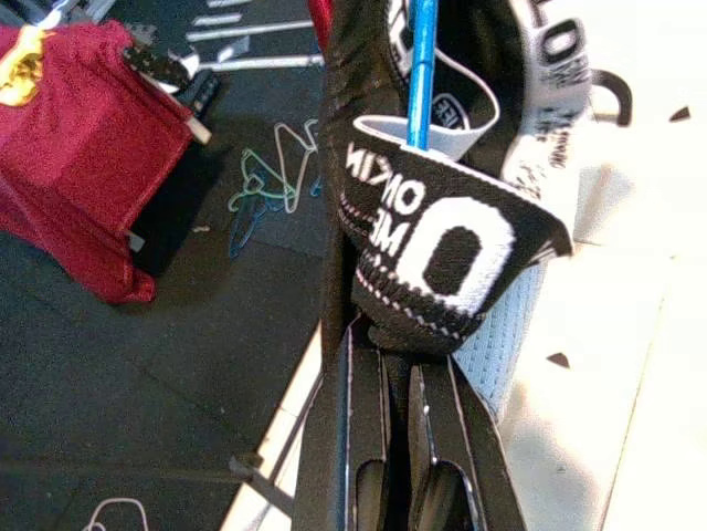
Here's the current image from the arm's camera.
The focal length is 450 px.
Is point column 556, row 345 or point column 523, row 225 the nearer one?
point column 523, row 225
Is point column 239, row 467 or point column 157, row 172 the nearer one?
point column 239, row 467
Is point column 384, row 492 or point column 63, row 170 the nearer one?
point column 384, row 492
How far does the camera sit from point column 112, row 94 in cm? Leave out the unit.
109.2
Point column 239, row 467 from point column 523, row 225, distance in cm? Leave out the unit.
85.5
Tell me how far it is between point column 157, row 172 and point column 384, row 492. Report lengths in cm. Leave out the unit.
126.7
